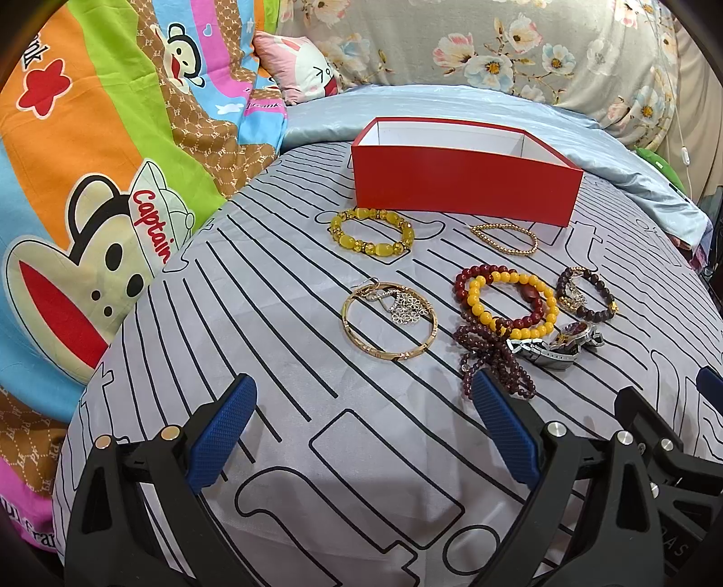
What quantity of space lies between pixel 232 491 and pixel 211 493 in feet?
0.04

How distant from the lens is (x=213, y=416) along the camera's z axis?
0.259 ft

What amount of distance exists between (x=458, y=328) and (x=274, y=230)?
0.19 meters

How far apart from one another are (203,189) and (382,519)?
397 millimetres

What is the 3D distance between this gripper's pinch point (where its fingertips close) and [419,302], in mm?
67

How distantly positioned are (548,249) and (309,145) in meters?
0.44

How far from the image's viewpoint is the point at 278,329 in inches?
6.69

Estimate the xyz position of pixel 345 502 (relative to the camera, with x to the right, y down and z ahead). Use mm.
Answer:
(-7, 92, 97)

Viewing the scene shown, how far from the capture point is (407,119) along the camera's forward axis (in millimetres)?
339

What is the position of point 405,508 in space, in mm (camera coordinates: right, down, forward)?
(19, 93, 92)

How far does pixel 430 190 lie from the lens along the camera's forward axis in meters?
0.24

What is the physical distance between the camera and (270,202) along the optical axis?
29.3 centimetres

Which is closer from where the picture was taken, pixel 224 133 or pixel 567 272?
pixel 567 272

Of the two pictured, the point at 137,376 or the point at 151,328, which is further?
the point at 151,328

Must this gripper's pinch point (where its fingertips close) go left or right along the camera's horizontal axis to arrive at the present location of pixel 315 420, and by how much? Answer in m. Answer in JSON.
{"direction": "left", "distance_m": 0.023}

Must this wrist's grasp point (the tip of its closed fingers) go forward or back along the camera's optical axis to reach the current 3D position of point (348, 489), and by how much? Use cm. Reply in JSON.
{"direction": "back", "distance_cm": 2.9}

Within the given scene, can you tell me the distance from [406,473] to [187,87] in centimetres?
61.2

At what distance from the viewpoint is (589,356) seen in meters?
0.13

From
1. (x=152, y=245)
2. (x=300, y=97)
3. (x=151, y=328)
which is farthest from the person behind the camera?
(x=300, y=97)

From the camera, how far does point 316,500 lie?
0.10 metres

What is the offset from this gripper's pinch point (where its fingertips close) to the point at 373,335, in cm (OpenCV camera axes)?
(0.7, -1.0, 3.3)

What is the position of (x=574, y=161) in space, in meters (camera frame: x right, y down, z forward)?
(0.410, -0.255, 0.373)

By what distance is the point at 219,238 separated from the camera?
24.9 cm

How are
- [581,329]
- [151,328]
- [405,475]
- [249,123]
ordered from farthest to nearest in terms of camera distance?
1. [249,123]
2. [151,328]
3. [581,329]
4. [405,475]

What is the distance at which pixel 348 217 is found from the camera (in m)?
0.26

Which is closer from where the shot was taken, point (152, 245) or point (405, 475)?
point (405, 475)

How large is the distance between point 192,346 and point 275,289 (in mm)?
74
